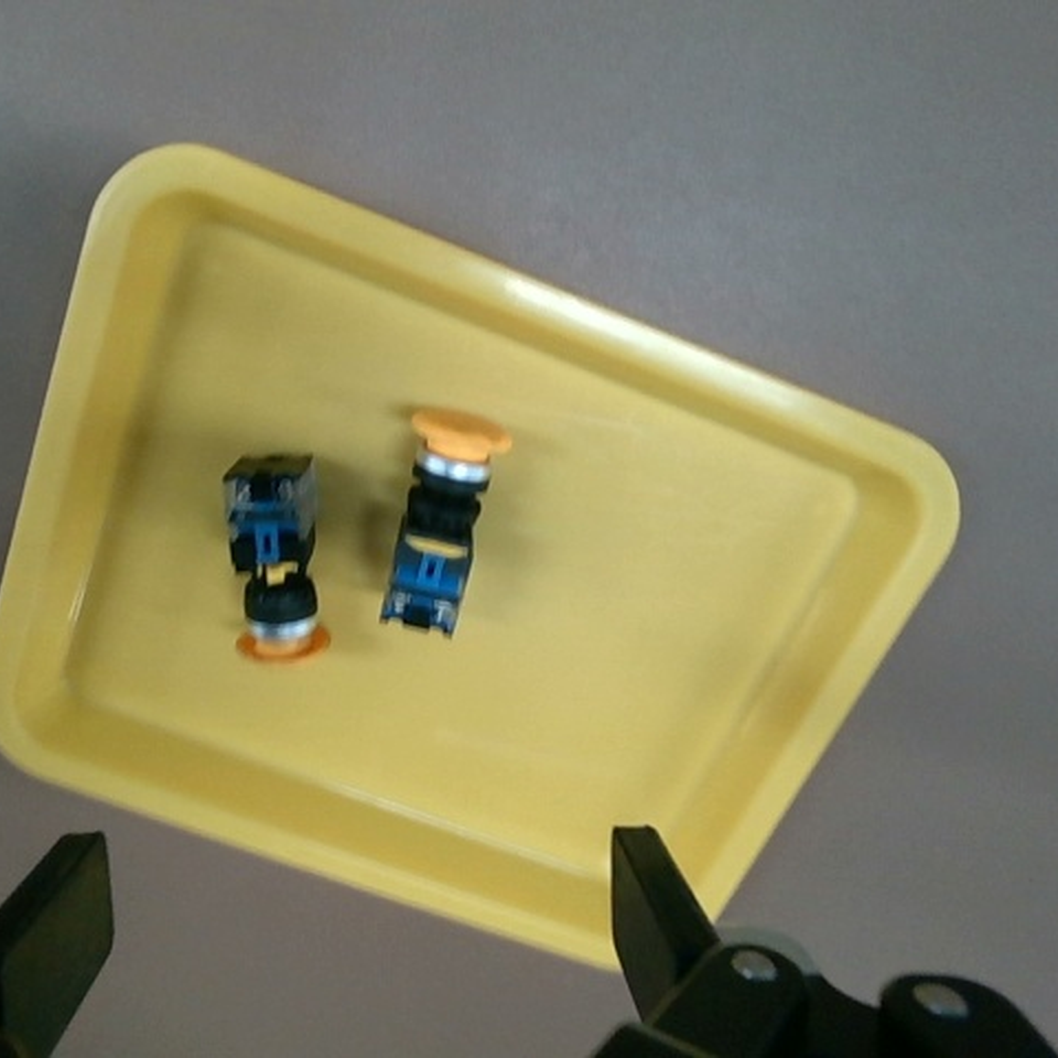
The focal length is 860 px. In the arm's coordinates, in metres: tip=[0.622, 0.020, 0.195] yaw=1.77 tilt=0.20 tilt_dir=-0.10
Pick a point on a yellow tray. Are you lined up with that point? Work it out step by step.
Yellow tray: at (708, 541)
Spot straight below the gripper: (409, 560)
Gap right in the picture ≈ 0.120 m
Gap up in the picture ≈ -0.004 m
Picture right, in the arm's axes = (cos(yaw), sin(yaw)) = (cos(1.77), sin(1.77)) = (-0.198, 0.980)
Picture up, in the arm's axes = (-sin(yaw), cos(yaw)) = (-0.980, -0.198)
Move = gap right * picture right + gap up * picture up = 0.120 * (-0.198, 0.980) + (-0.004) * (-0.980, -0.198) = (-0.020, 0.118) m
New position = tip + move = (0.622, 0.020) + (-0.020, 0.118) = (0.602, 0.138) m
Length of the move = sqrt((-0.020)^2 + 0.118^2) = 0.120 m
Lined up (within 0.02 m)? 0.120 >= 0.02, so no
